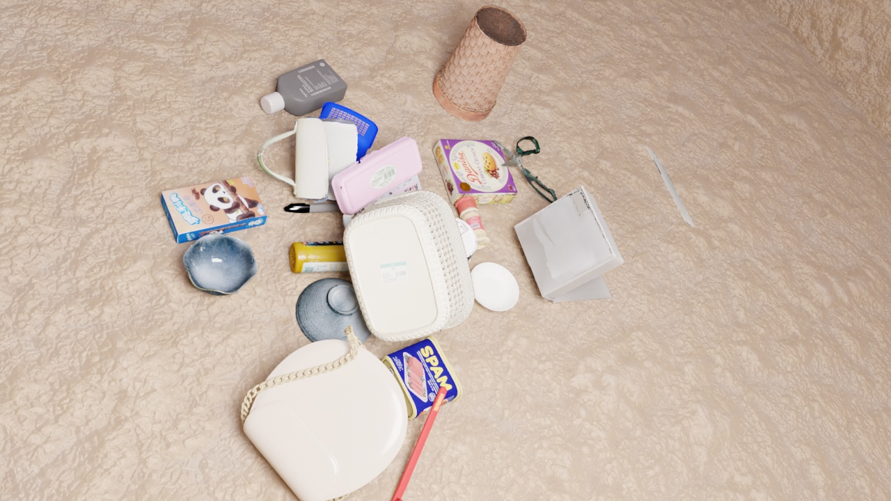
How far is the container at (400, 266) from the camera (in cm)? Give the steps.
Edge pixels: (388, 197), (429, 335)
Physical span across the view ≈ 23.3 cm
Apparent span = √((429 − 388)² + (335 − 197)²) = 144 px
Focal length ≈ 640 px
Distance from the camera = focal length × physical span / apparent span = 640 × 23.3 / 144 = 103.6 cm
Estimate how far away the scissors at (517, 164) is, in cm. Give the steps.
Edge pixels: (526, 136), (550, 203)
Physical span across the view ≈ 15.9 cm
Apparent span = √((550 − 526)² + (203 − 136)²) = 71 px
Distance from the camera = focal length × physical span / apparent span = 640 × 15.9 / 71 = 143.3 cm
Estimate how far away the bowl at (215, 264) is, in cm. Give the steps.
Edge pixels: (183, 264), (257, 264)
Physical span across the view ≈ 11.7 cm
Apparent span = 257 − 183 = 74 px
Distance from the camera = focal length × physical span / apparent span = 640 × 11.7 / 74 = 101.2 cm
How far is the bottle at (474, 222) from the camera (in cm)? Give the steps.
Edge pixels: (462, 196), (483, 248)
Physical span across the view ≈ 11.2 cm
Apparent span = √((483 − 462)² + (248 − 196)²) = 56 px
Distance from the camera = focal length × physical span / apparent span = 640 × 11.2 / 56 = 128.0 cm
